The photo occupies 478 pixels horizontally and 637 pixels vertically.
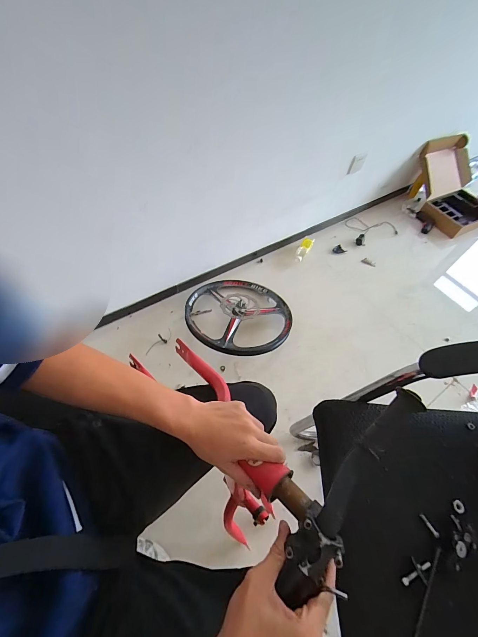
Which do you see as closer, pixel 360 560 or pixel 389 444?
pixel 360 560

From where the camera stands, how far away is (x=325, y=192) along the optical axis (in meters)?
1.352

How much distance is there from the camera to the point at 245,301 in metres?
1.098

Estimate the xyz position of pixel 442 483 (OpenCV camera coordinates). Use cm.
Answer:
(33.6, 27.3, 46.4)

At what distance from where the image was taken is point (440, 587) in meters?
0.408

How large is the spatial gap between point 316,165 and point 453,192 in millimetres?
1181

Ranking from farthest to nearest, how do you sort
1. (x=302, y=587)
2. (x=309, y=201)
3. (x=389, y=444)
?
(x=309, y=201) > (x=389, y=444) > (x=302, y=587)

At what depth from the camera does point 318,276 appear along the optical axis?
1.317m

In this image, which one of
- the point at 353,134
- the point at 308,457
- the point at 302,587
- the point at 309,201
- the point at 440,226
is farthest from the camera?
the point at 440,226

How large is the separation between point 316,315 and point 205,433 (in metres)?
0.924

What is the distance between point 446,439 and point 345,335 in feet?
2.130

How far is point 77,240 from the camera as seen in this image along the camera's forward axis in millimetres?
784

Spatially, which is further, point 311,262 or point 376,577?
point 311,262

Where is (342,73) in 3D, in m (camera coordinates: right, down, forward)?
(0.290, -0.686, 0.787)

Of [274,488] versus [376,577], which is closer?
[274,488]

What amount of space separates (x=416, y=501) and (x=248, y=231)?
3.455ft

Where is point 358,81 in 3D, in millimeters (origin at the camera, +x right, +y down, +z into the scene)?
(372, -739, 874)

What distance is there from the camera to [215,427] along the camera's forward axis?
0.368m

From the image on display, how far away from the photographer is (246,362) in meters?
1.107

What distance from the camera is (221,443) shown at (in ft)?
1.179

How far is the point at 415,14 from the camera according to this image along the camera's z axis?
73.0cm

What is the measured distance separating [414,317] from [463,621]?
1056 millimetres

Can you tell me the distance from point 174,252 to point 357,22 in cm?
76.5
